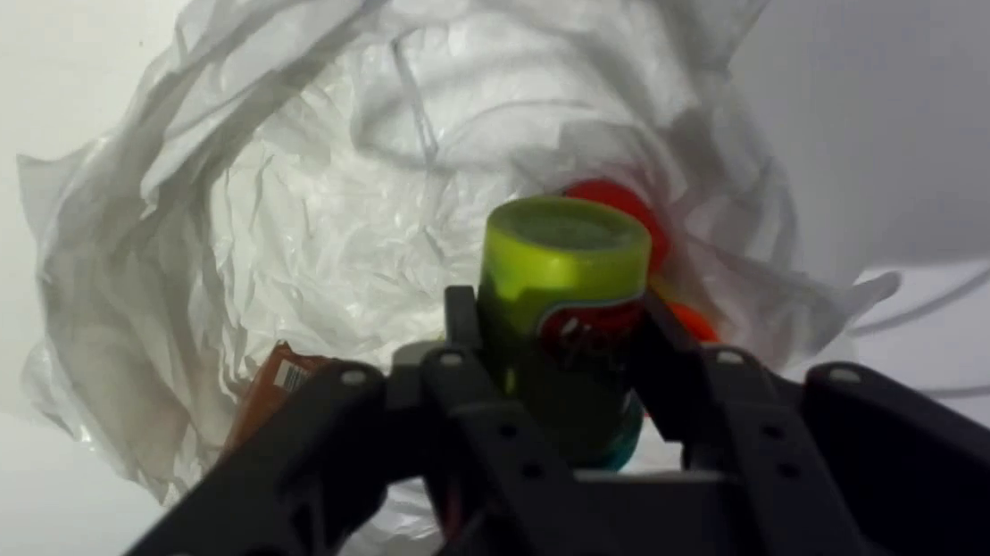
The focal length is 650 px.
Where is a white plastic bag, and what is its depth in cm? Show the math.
Location: (436, 63)
Edges: (38, 255), (738, 102)
Span in the image = √((738 − 38)² + (255 − 102)²) = 717 px
True span ≈ 24.9 cm
Depth = focal length × true span ÷ span in the image = 650 × 24.9 ÷ 717 = 22.6 cm
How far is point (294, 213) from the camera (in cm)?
28.3
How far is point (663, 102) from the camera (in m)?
0.235
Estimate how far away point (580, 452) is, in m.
0.150
